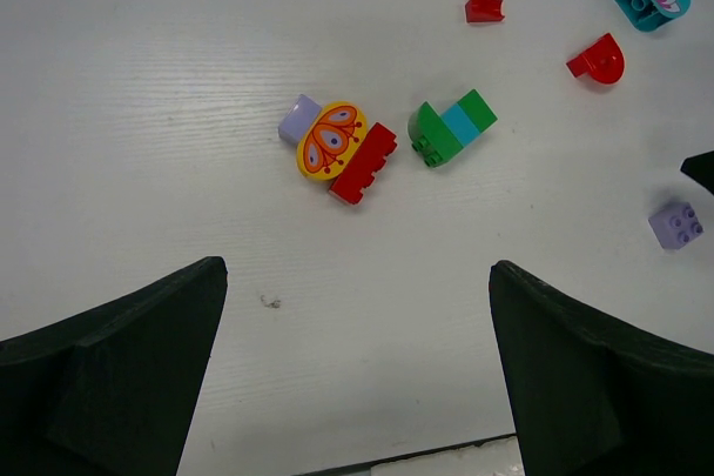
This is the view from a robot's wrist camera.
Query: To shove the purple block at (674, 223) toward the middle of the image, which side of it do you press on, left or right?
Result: right
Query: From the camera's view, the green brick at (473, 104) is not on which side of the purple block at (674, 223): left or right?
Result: right
